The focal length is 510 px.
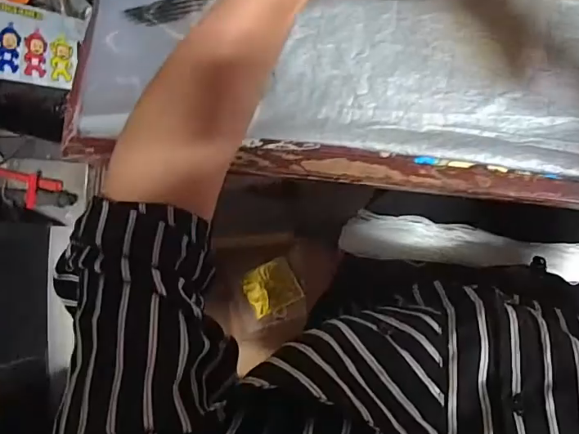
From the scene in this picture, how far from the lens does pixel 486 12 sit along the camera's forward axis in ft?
1.413

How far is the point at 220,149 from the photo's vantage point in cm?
31.6

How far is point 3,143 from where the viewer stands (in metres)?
1.203

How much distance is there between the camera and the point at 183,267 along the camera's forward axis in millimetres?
299

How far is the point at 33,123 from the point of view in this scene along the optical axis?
3.899 feet

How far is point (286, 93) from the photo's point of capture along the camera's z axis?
0.469 metres

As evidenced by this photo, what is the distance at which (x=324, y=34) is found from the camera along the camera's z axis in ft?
1.519

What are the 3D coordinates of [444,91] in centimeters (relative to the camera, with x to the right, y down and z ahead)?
(13.7, -11.5, 43.1)

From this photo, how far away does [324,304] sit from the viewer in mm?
594

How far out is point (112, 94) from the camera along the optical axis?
50.4cm
